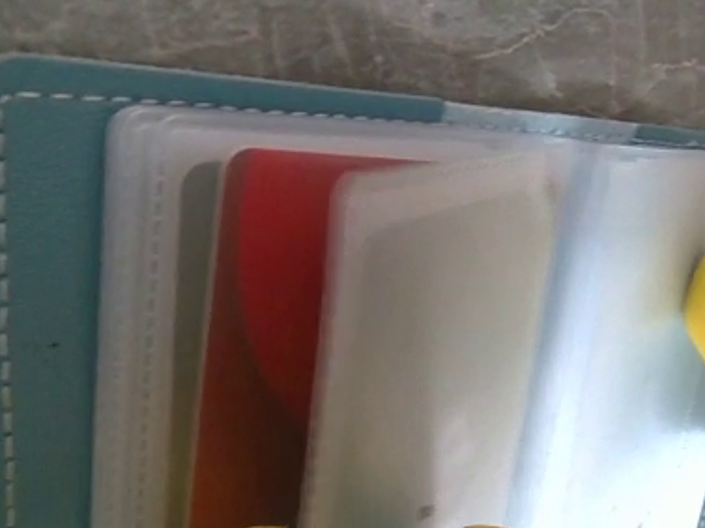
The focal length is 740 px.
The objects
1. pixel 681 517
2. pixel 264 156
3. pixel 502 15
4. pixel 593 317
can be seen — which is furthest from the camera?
pixel 681 517

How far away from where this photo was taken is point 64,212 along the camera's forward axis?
0.081 meters

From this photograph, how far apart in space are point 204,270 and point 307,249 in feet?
0.044

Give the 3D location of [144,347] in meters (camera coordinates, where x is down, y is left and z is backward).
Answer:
(0.010, 0.025, -0.088)

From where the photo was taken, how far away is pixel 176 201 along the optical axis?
8.5 cm

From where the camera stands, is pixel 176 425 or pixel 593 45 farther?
pixel 593 45

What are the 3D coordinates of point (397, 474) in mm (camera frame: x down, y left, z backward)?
(28, -6, -97)

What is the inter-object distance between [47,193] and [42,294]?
1.1 cm

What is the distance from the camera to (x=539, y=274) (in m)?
0.115

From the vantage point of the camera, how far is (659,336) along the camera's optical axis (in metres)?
0.145

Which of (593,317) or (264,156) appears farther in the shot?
(593,317)

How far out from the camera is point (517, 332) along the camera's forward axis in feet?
0.366

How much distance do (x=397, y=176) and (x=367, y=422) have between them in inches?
1.18

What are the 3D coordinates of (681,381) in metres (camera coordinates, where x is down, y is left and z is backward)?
(0.025, -0.071, -0.155)

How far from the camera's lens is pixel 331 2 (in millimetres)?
92

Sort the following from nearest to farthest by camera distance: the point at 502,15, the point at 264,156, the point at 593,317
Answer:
the point at 264,156, the point at 502,15, the point at 593,317

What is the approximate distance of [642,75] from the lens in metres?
0.126

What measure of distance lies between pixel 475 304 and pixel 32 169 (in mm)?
58

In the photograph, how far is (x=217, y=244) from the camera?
0.087 metres

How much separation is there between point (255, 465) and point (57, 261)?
0.034 meters

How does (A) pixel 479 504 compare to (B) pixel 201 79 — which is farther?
(A) pixel 479 504

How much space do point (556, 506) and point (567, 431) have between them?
0.016 m

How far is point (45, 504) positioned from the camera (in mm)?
89
